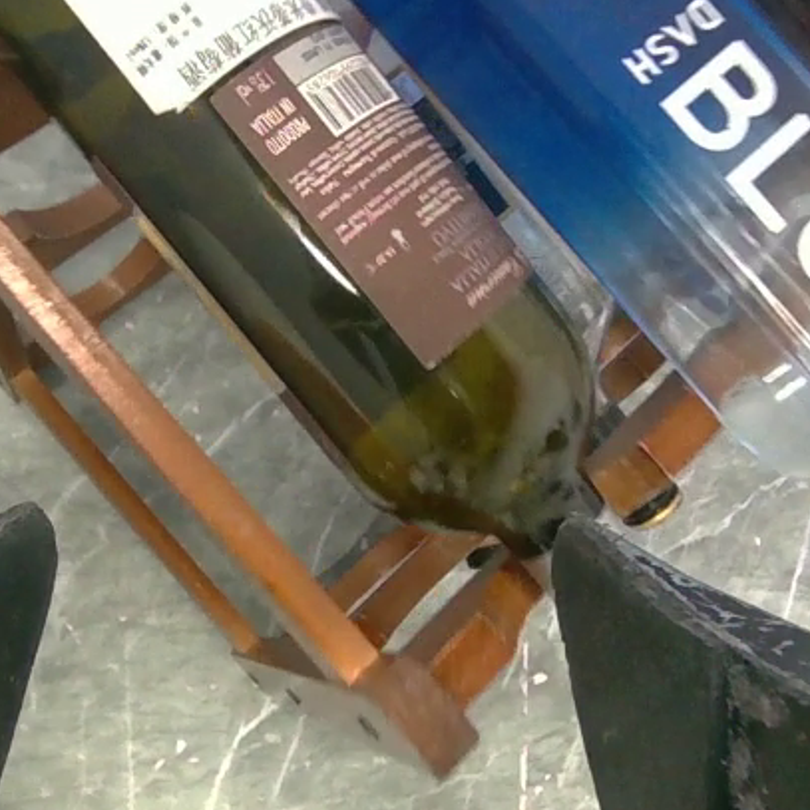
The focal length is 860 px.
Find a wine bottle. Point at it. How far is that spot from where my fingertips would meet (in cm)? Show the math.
Where the fingertips would meet: at (300, 520), depth ≈ 14.9 cm
Wine bottle: at (172, 36), depth ≈ 18.6 cm
Forward = object depth − fingertip depth = 18.6 − 14.9 = 3.7 cm
Right of the fingertips ≈ -3.0 cm
Down from the fingertips ≈ -10.1 cm
Total distance = √(forward² + right² + down²) = √(3.7² + (-3.0)² + (-10.1)²) = 11.2 cm
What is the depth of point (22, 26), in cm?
20.0
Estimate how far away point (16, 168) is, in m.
0.49
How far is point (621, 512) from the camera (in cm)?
25.5
